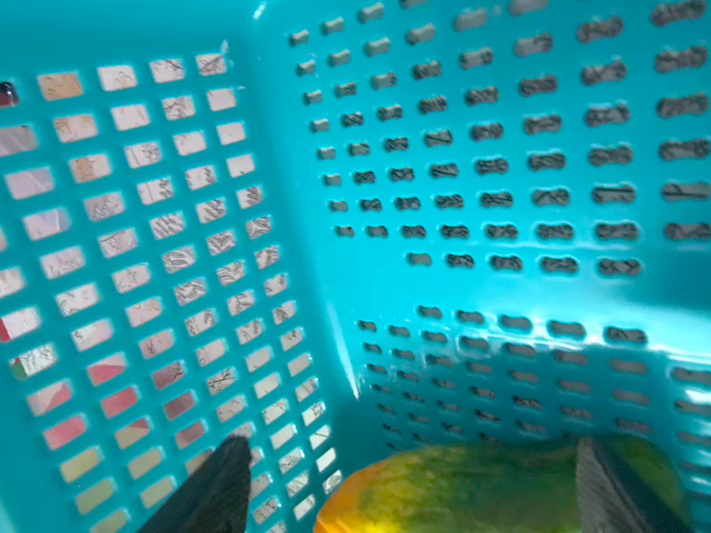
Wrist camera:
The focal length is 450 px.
**relative position of the cucumber @ [460, 517] wrt fingertips in gripper coords
Reply in plain English.**
Estimate: 0.6 inches to the right, 1.7 inches down and 0.6 inches forward.

